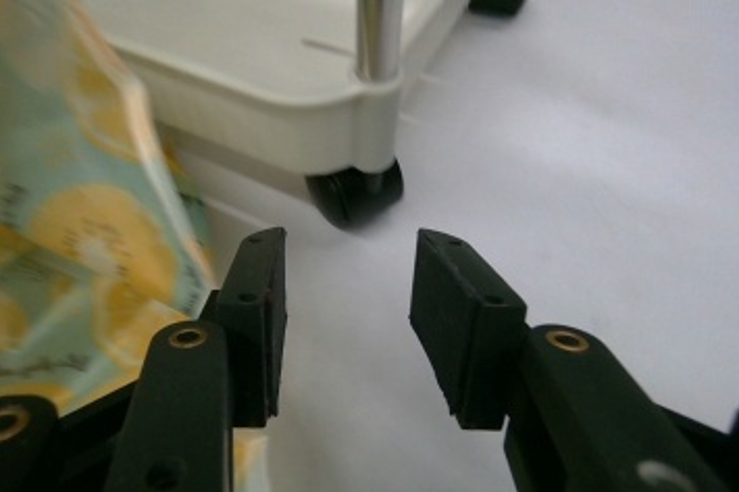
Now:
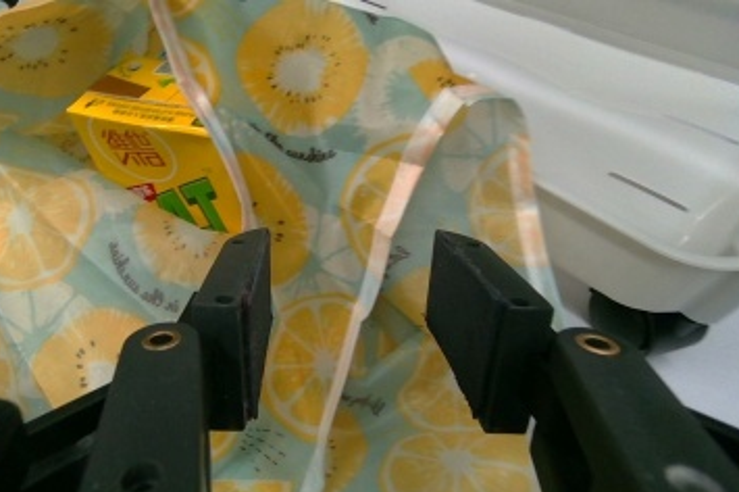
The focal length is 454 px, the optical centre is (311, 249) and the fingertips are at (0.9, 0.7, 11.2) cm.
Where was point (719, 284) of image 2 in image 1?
[353, 119]
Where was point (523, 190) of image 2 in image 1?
[113, 66]
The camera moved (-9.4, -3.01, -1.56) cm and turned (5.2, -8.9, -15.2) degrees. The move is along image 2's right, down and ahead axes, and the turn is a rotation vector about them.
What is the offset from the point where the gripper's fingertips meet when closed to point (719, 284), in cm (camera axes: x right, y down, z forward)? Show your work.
Match in image 1: (353, 119)
Lens distortion: small
Without the rotation = (353, 119) rotated by (-5.2, 8.9, 15.2) degrees = (451, 184)
Shift in x = 451 − 719 = -268 px
Pixels from centre = 451 − 311 = 140 px
Depth = (focal length × move right − pixels from centre × move ahead) / shift = (454 × (-9.4) − 140 × (-1.56)) / (-268) = (-4267.6 − (-218.4)) / (-268) = -4049.2 / (-268) = 15.1 cm
Right of the camera = (x − centre x) × depth / focal length = (719 − 311) × 15.1 / 454 = 13.6 cm
Down from the camera = (y − centre y) × depth / focal length = (284 − 249) × 15.1 / 454 = 1.2 cm
Offset = (right, down, depth) − fingertips = (13.6, 1.2, 15.1) − (0.9, 0.7, 11.2) = (12.7, 0.5, 3.9) cm
Between the fingers? no
